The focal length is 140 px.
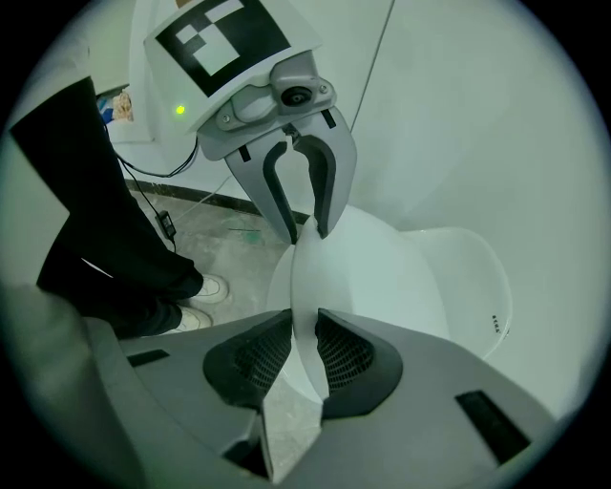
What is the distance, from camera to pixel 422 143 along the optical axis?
43.8cm

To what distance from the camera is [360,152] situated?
1.667 ft

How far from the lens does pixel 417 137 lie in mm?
420

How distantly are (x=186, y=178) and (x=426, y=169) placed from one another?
45.61 inches

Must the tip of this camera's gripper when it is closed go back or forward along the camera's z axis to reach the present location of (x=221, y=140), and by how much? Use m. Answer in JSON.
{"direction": "back", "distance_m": 0.023}

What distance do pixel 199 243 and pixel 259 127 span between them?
2.235 ft

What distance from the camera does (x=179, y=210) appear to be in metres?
0.607

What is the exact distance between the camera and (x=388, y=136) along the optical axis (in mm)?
441

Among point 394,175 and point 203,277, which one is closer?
point 203,277

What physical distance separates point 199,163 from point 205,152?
25.43 inches

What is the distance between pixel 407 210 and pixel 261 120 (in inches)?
37.27

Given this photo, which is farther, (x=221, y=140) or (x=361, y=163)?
(x=361, y=163)

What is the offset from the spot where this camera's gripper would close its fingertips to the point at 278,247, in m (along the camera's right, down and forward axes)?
(-0.134, -0.018, 0.611)

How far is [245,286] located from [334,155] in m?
0.600

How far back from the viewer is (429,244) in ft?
1.185

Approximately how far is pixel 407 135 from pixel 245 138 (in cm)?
65.3

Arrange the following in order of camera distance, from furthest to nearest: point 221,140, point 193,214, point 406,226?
point 406,226 → point 193,214 → point 221,140

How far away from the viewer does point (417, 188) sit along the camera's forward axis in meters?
0.629

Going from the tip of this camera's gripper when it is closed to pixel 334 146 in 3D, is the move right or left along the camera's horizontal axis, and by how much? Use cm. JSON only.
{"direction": "right", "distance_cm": 2.9}

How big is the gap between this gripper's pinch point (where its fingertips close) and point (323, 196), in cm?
9.8

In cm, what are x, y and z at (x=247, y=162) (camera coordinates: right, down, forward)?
(-4.5, -5.9, 9.8)

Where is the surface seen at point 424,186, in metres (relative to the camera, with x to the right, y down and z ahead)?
(0.626, -0.288, 0.615)

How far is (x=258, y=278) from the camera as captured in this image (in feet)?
1.975

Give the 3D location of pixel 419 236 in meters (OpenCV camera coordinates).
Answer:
(0.346, -0.014, 0.375)

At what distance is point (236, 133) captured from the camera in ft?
0.272

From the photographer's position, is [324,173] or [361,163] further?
[361,163]

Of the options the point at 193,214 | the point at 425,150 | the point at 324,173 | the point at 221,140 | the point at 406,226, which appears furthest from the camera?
the point at 406,226
